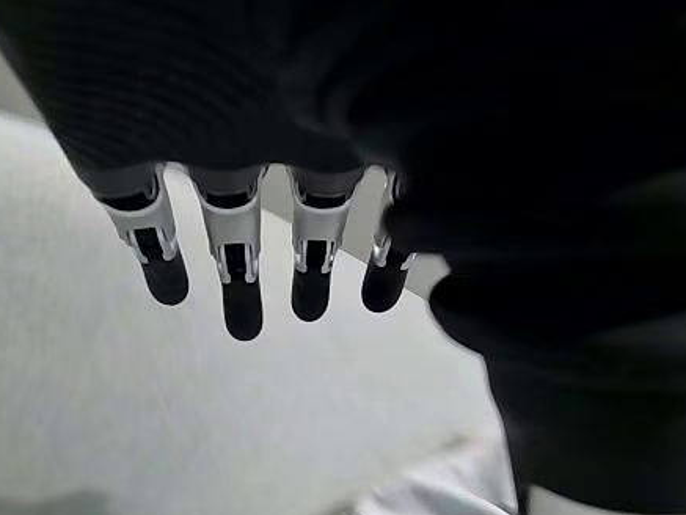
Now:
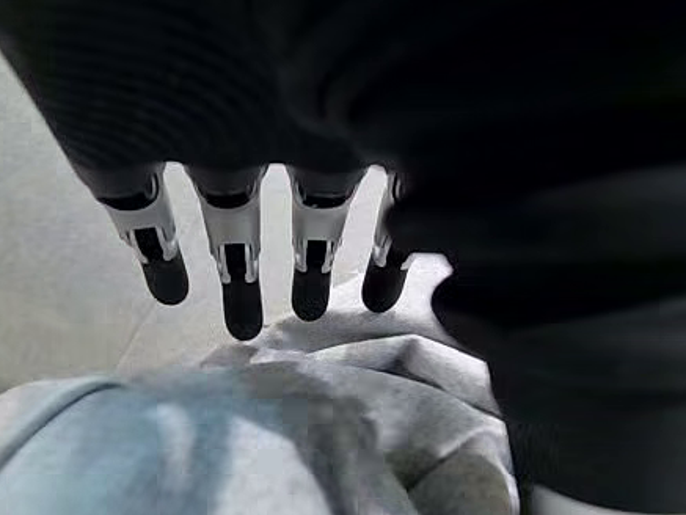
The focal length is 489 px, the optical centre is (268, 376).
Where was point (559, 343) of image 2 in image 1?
on the gripper
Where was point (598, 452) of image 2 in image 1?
on the gripper
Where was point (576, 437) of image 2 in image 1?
on the gripper
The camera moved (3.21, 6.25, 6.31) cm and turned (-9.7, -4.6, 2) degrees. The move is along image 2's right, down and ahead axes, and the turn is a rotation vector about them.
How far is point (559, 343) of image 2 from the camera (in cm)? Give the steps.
In image 1: it moves with the camera, so can't triangulate
Estimated depth: about 5.5 cm
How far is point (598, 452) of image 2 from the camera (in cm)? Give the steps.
In image 1: it moves with the camera, so can't triangulate
Estimated depth: about 6.3 cm
